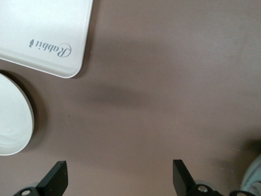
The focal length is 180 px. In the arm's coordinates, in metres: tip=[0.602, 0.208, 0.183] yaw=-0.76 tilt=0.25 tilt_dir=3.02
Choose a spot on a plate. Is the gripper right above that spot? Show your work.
Plate: at (1, 120)
Going straight down, the gripper lands at: (145, 104)
Offset right in the image ≈ -0.328 m
Offset up in the image ≈ -0.052 m
Image right, in the arm's axes = (cos(yaw), sin(yaw)) = (cos(-0.76), sin(-0.76)) = (0.725, -0.689)
Image up, in the arm's axes = (-sin(yaw), cos(yaw)) = (0.689, 0.725)
Move = offset right · image right + offset up · image up = -0.328 · (0.725, -0.689) + (-0.052) · (0.689, 0.725) = (-0.274, 0.188) m
New position = tip + move = (0.602, 0.208) + (-0.274, 0.188) = (0.328, 0.396) m
Distance to move = √((-0.274)² + 0.188²) = 0.332 m
Lined up (within 0.02 m)? 0.332 ≥ 0.02, so no
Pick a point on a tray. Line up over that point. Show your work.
Tray: at (33, 23)
Going straight down, the gripper lands at: (145, 104)
Offset right in the image ≈ -0.208 m
Offset up in the image ≈ 0.150 m
Image right, in the arm's axes = (cos(yaw), sin(yaw)) = (cos(-0.76), sin(-0.76)) = (0.725, -0.689)
Image up, in the arm's axes = (-sin(yaw), cos(yaw)) = (0.689, 0.725)
Move = offset right · image right + offset up · image up = -0.208 · (0.725, -0.689) + 0.150 · (0.689, 0.725) = (-0.047, 0.252) m
New position = tip + move = (0.602, 0.208) + (-0.047, 0.252) = (0.555, 0.460) m
Distance to move = √((-0.047)² + 0.252²) = 0.256 m
Lined up before moving (within 0.02 m)? 0.256 ≥ 0.02, so no
